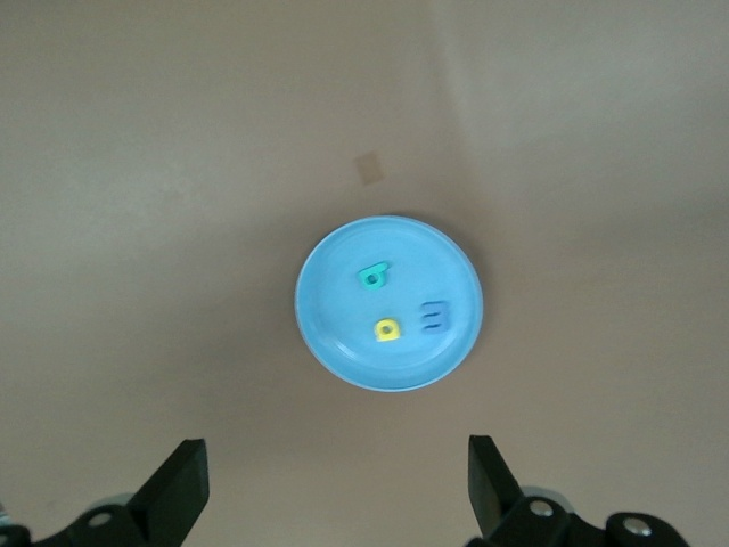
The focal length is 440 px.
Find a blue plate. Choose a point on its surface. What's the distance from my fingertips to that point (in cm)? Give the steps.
Where the fingertips would meet: pixel (340, 445), depth ≈ 16.4 cm
Blue plate: pixel (391, 301), depth ≈ 48.9 cm
Forward = object depth - fingertip depth = 48.9 - 16.4 = 32.5 cm
Right of the fingertips ≈ 3.6 cm
Down from the fingertips ≈ -3.7 cm
Straight-line distance = √(forward² + right² + down²) = √(32.5² + 3.6² + (-3.7)²) = 32.9 cm
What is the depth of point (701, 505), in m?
0.515
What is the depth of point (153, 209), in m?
0.496
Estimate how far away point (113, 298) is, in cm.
53.6
